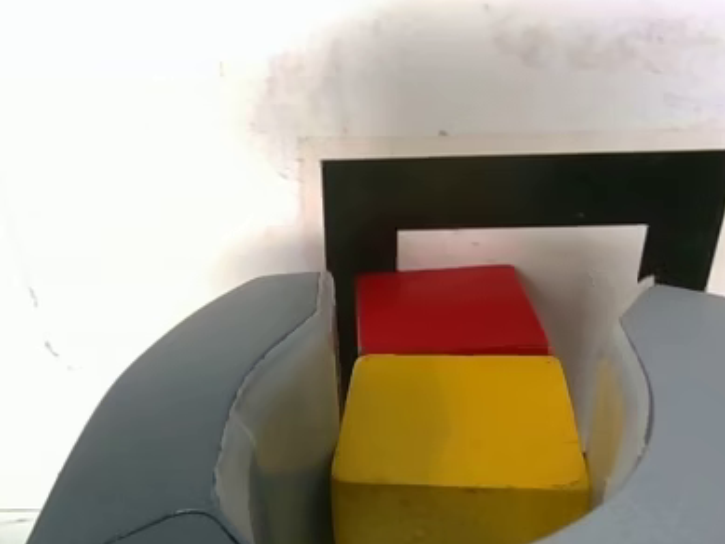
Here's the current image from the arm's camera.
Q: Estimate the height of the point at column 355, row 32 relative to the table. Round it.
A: Its height is 0 cm.
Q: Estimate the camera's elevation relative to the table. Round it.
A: The camera is at 17 cm.
